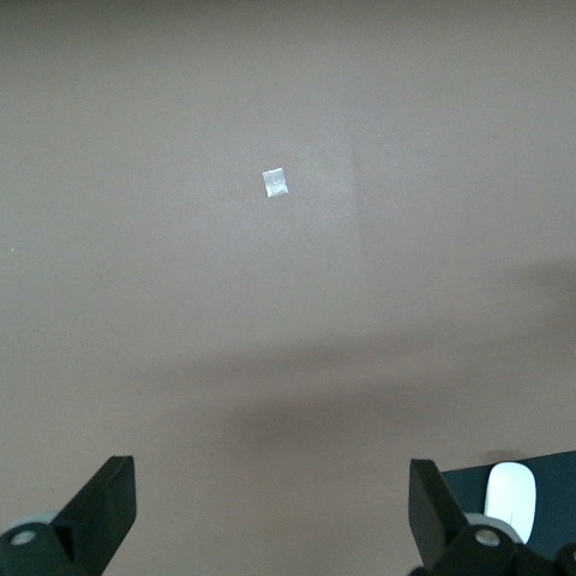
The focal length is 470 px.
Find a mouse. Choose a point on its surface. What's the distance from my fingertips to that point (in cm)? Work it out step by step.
Where the fingertips would meet: pixel (273, 469), depth ≈ 16.4 cm
Mouse: pixel (511, 496), depth ≈ 56.3 cm
Forward = object depth - fingertip depth = 56.3 - 16.4 = 39.9 cm
Right of the fingertips ≈ 26.5 cm
Down from the fingertips ≈ 18.5 cm
Total distance = √(forward² + right² + down²) = √(39.9² + 26.5² + 18.5²) = 51.3 cm
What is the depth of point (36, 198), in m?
0.55
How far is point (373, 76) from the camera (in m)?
0.53
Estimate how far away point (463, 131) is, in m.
0.54
